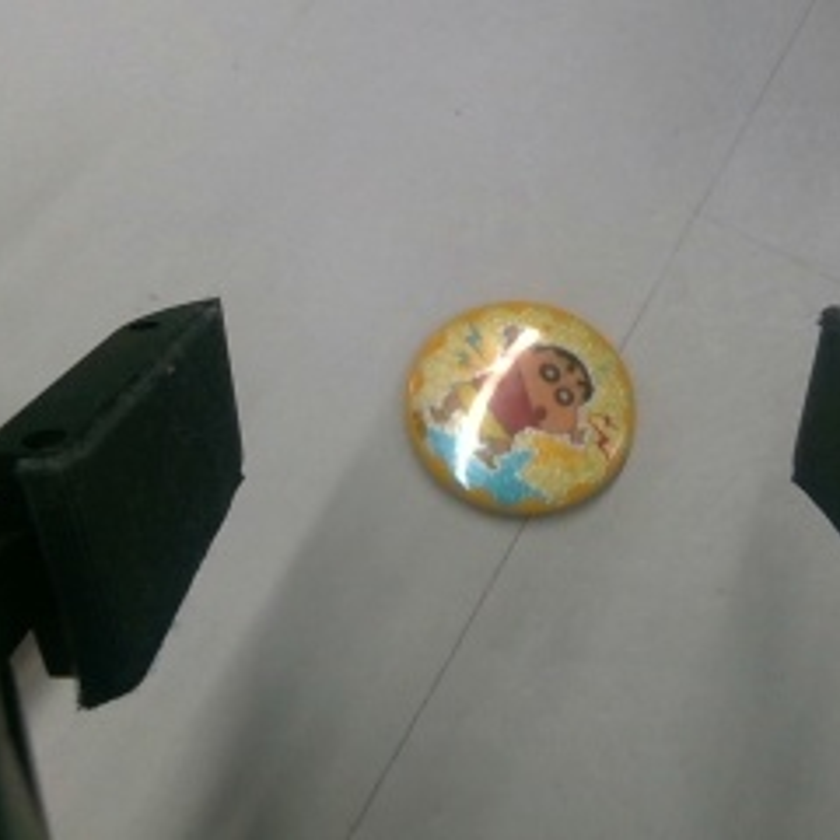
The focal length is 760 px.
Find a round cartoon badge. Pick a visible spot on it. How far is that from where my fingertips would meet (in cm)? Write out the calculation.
Where the fingertips would meet: pixel (502, 387), depth ≈ 10.8 cm
Round cartoon badge: pixel (516, 383), depth ≈ 14.5 cm
Forward = object depth - fingertip depth = 14.5 - 10.8 = 3.7 cm
Right of the fingertips ≈ 0.4 cm
Down from the fingertips ≈ -0.2 cm
Distance = √(forward² + right² + down²) = √(3.7² + 0.4² + (-0.2)²) = 3.7 cm
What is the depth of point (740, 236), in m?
0.17
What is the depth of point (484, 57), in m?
0.19
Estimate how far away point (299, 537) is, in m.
0.14
